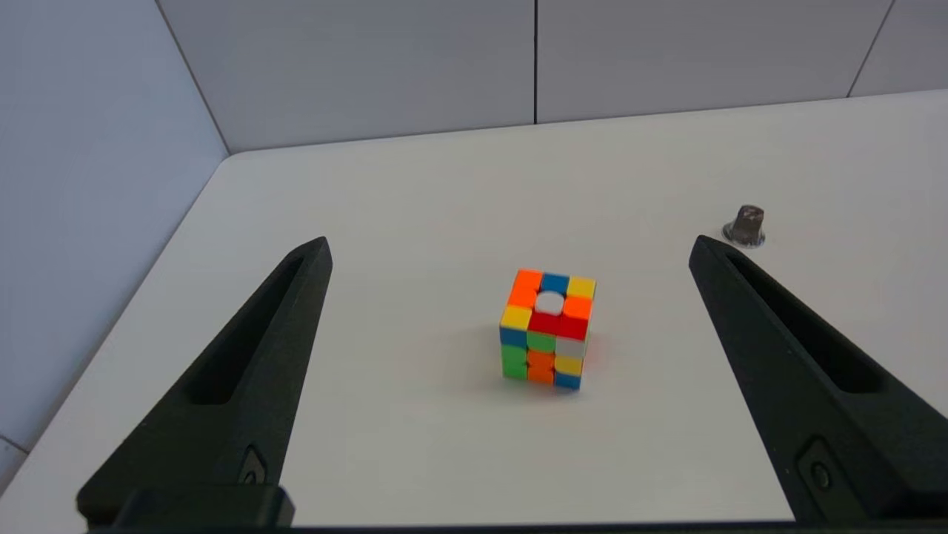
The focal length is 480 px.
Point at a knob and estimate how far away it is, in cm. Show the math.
Pixel: (744, 226)
Opposite edges: (723, 226), (761, 226)
Size in the image = 761 - 723 = 38 px
True size ≈ 3.2 cm
Depth = focal length × true size / size in the image = 480 × 3.2 / 38 = 40.4 cm
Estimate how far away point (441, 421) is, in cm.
32.7
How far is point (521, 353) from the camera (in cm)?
32.5
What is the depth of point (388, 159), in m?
0.587
